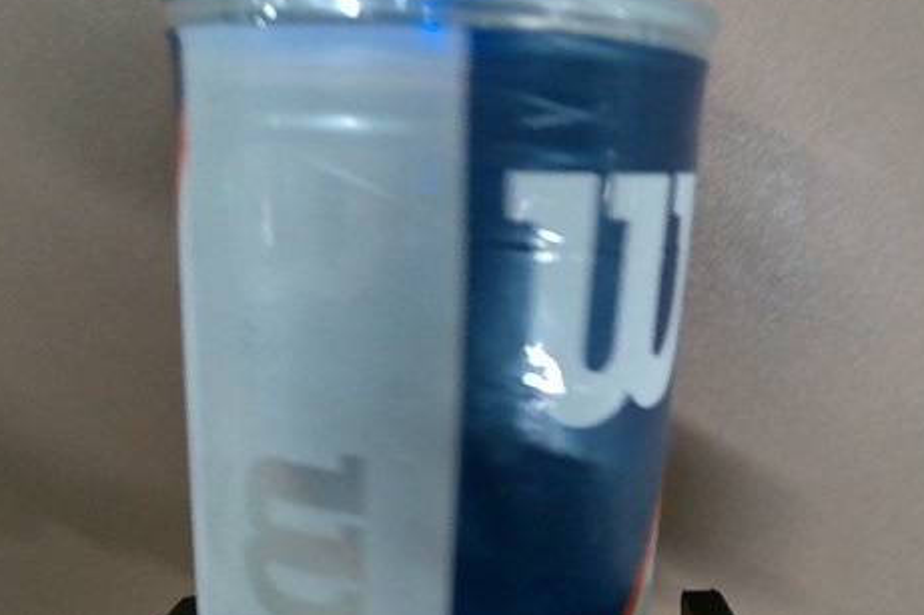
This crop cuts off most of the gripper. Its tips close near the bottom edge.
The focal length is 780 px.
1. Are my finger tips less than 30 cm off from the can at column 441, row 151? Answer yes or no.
yes
